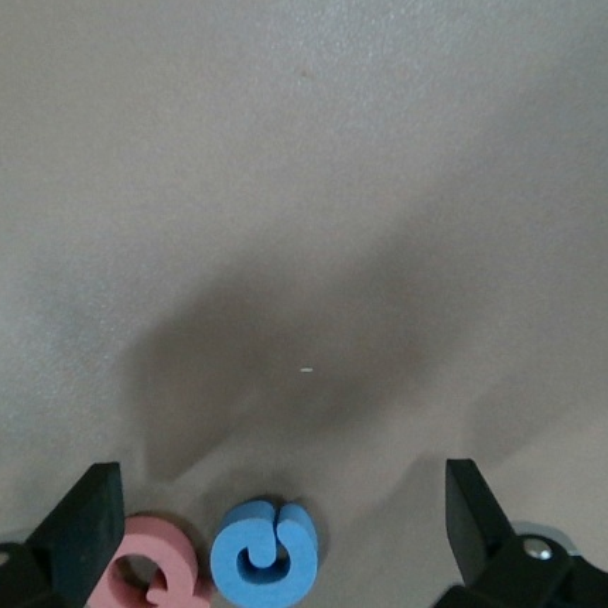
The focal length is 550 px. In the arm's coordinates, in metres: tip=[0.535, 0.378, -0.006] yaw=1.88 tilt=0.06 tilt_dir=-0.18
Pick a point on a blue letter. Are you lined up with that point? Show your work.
Blue letter: pixel (262, 556)
Spot straight below the gripper: (283, 470)
Error right in the picture ≈ -0.006 m
Error up in the picture ≈ -0.023 m
Picture right, in the arm's axes = (cos(yaw), sin(yaw)) = (cos(1.88), sin(1.88)) = (-0.304, 0.953)
Picture up, in the arm's axes = (-sin(yaw), cos(yaw)) = (-0.953, -0.304)
Move = error right · picture right + error up · picture up = -0.006 · (-0.304, 0.953) + (-0.023) · (-0.953, -0.304) = (0.024, 0.001) m
New position = tip + move = (0.535, 0.378) + (0.024, 0.001) = (0.559, 0.379) m
Distance to move = √(0.024² + 0.001²) = 0.024 m
Lined up (within 0.02 m)? 0.024 ≥ 0.02, so no
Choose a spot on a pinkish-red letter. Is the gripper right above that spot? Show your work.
Pinkish-red letter: pixel (159, 573)
Spot straight below the gripper: (283, 470)
Error right in the picture ≈ -0.039 m
Error up in the picture ≈ -0.033 m
Picture right, in the arm's axes = (cos(yaw), sin(yaw)) = (cos(1.88), sin(1.88)) = (-0.304, 0.953)
Picture up, in the arm's axes = (-sin(yaw), cos(yaw)) = (-0.953, -0.304)
Move = error right · picture right + error up · picture up = -0.039 · (-0.304, 0.953) + (-0.033) · (-0.953, -0.304) = (0.043, -0.027) m
New position = tip + move = (0.535, 0.378) + (0.043, -0.027) = (0.578, 0.351) m
Distance to move = √(0.043² + (-0.027)²) = 0.051 m
Lined up (within 0.02 m)? 0.051 ≥ 0.02, so no
